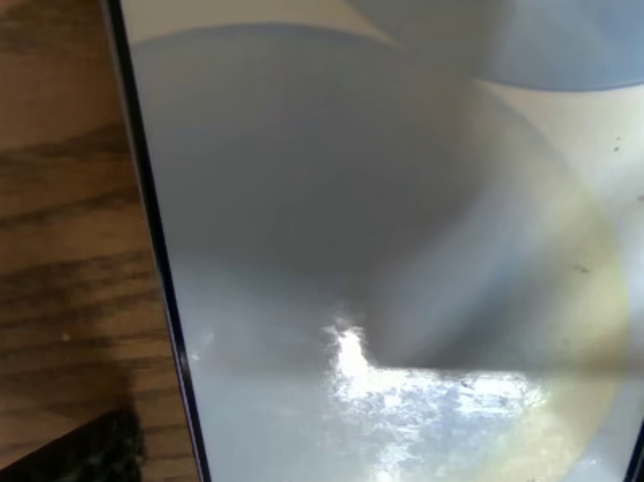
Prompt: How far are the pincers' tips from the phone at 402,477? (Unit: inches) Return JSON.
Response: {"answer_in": 0.4}

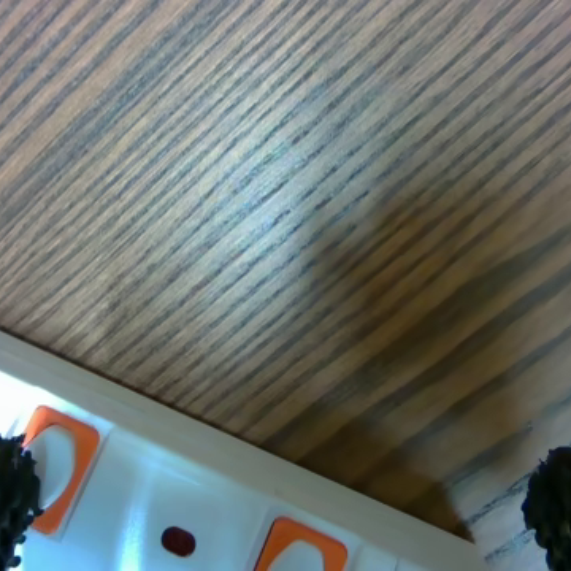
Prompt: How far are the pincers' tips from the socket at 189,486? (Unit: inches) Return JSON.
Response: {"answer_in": 0.9}

